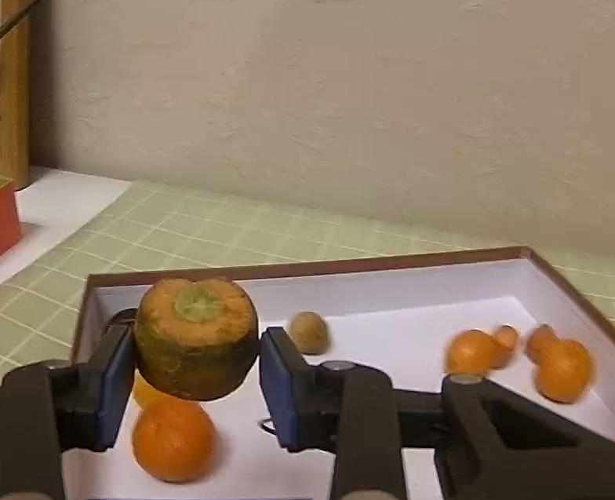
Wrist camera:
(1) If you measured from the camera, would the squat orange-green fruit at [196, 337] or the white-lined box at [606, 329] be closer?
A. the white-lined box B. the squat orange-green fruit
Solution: B
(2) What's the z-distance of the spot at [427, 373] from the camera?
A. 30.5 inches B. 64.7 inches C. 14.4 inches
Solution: C
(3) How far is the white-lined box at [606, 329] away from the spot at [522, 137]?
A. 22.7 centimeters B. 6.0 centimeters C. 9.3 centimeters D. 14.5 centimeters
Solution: A
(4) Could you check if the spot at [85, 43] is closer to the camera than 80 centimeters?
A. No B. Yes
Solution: B
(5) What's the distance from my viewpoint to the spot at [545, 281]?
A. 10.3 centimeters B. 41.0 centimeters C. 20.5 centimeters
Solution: B
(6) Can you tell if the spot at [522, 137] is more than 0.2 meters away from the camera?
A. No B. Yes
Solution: B
